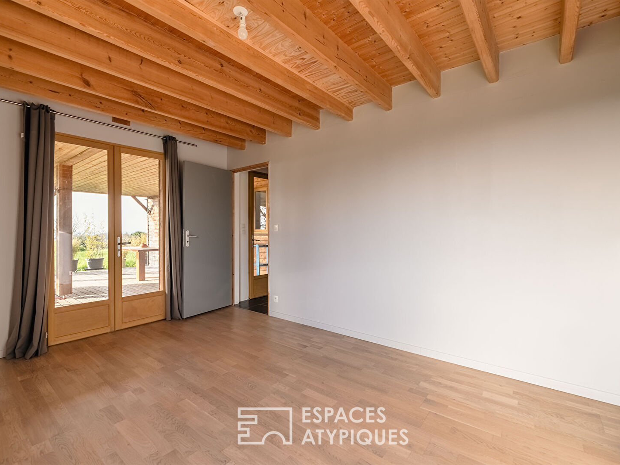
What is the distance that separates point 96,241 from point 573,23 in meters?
5.00

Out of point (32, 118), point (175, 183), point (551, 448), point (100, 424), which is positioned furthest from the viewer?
point (175, 183)

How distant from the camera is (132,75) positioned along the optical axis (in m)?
2.64

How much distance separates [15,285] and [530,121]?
203 inches

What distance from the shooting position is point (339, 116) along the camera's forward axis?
11.5ft

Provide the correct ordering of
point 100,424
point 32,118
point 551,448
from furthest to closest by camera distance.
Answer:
point 32,118
point 100,424
point 551,448

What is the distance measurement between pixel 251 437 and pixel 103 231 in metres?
3.25

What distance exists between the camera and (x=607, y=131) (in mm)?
2044

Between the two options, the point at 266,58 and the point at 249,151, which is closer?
the point at 266,58

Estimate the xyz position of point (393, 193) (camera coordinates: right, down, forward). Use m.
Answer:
(0.92, -0.43, 3.15)

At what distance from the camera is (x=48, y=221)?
10.7ft

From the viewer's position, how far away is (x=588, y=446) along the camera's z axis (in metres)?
1.67

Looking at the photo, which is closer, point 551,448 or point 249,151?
point 551,448

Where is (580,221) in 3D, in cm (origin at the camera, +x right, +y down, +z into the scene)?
(209, -9, 214)

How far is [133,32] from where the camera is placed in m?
2.23

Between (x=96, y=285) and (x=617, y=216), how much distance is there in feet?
17.3

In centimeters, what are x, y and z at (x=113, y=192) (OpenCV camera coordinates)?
(-252, -51, 387)

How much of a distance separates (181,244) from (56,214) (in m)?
1.41

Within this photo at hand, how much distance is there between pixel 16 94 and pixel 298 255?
3.51 meters

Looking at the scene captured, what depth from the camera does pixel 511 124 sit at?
7.96 feet

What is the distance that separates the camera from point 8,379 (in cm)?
263

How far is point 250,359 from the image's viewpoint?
2.96 m

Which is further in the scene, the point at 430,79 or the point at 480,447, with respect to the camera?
the point at 430,79
